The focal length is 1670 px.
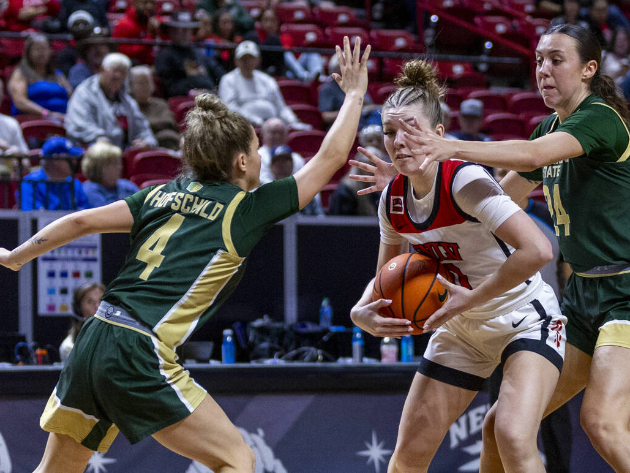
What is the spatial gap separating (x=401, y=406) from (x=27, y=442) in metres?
2.30

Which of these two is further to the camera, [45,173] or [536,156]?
[45,173]

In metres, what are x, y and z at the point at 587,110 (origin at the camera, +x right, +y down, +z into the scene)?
(1.06, -0.49, 6.47)

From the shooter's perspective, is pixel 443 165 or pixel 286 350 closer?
pixel 443 165

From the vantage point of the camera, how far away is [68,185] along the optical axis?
41.7 ft

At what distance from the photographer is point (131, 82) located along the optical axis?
1763 centimetres

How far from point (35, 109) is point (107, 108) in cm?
135

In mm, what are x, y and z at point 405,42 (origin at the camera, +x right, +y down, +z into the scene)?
(1360, -2909, 25020)

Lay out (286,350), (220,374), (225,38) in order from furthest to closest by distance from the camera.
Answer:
(225,38) > (286,350) > (220,374)

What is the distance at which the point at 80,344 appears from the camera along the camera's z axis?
5.78 meters

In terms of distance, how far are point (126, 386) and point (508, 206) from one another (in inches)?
58.7

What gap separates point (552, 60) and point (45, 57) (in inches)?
446

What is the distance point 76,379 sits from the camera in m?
5.69

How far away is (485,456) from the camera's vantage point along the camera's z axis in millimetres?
7064

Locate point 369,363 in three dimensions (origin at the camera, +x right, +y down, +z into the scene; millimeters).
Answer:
(331, 772, 10122)

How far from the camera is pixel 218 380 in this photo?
9.71 metres

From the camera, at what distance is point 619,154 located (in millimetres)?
6579

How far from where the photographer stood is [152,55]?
815 inches

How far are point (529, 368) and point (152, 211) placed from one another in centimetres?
151

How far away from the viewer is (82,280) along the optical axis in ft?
40.2

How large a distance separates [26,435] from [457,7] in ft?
59.2

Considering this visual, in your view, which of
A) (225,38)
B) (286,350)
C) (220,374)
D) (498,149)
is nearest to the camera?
(498,149)

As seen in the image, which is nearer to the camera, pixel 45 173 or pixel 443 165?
pixel 443 165
